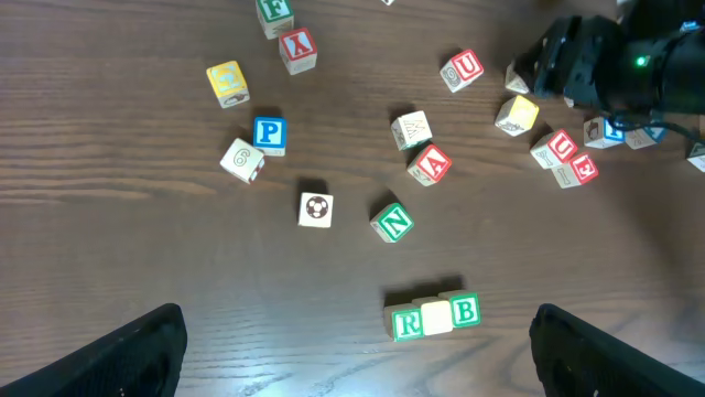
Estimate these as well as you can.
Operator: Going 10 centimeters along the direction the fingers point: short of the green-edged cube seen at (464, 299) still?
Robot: Yes
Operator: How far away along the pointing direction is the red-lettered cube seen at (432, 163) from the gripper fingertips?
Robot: ~10.8 inches
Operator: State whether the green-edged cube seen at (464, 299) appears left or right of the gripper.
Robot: Right
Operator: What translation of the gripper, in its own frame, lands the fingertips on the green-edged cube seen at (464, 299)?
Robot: Right by 4.3 inches, down by 6.9 inches, forward by 8.1 inches
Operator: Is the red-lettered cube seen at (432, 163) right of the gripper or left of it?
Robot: Right
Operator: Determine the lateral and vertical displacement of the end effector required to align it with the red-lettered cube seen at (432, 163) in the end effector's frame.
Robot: Right by 3.1 inches, down by 2.3 inches
